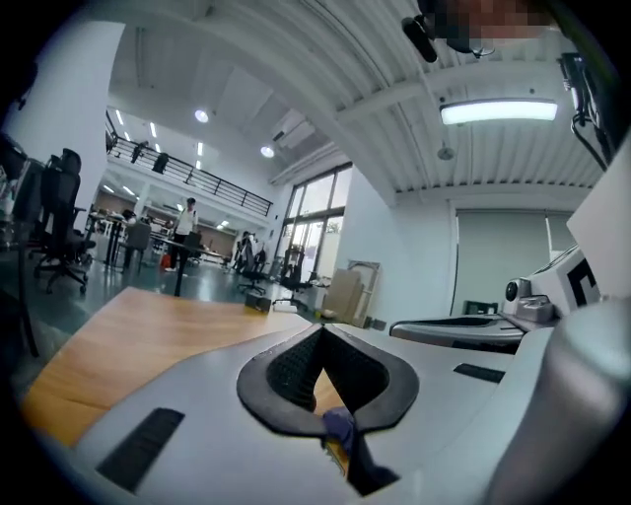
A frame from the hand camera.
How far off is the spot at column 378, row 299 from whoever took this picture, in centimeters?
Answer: I'd say 257.8 cm.
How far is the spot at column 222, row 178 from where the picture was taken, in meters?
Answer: Roughly 5.173 m.
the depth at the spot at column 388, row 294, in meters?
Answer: It's 2.478 m away.
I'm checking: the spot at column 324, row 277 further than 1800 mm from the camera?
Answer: yes
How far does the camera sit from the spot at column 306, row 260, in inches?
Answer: Approximately 185.2 in.
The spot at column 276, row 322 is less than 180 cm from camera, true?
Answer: yes
